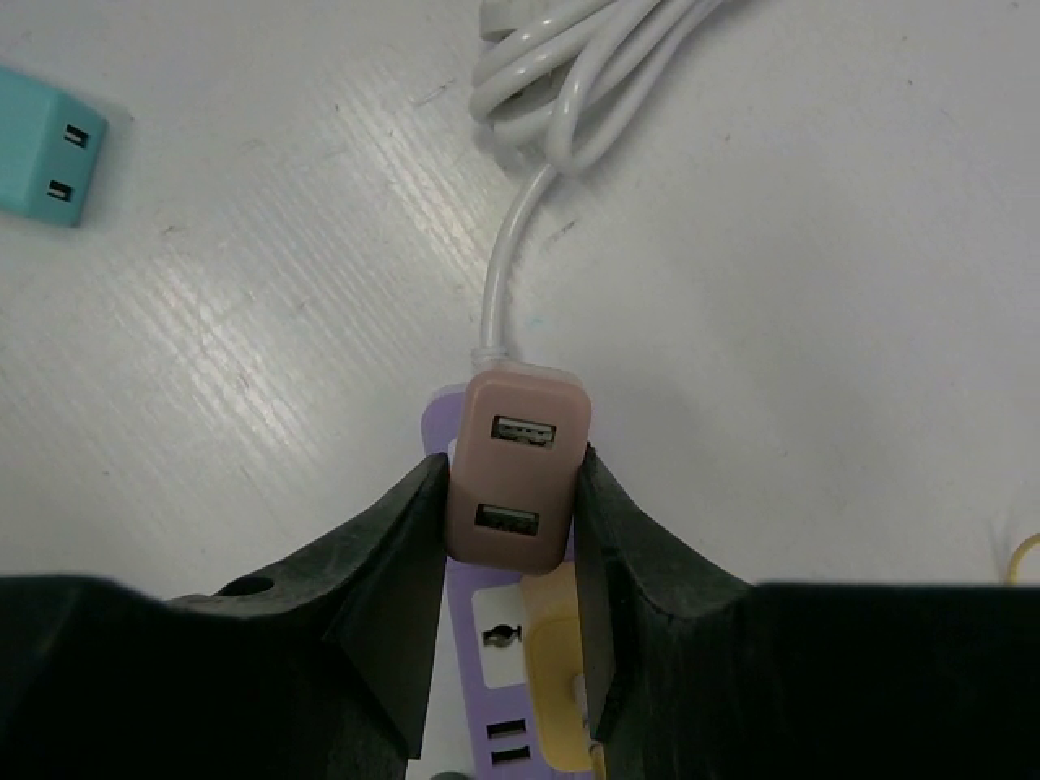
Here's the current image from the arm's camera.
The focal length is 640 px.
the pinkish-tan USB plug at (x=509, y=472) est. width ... 2.5 centimeters
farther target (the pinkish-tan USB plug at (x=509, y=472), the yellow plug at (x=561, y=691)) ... The pinkish-tan USB plug
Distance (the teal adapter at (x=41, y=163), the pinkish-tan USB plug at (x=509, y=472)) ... 17.6 centimeters
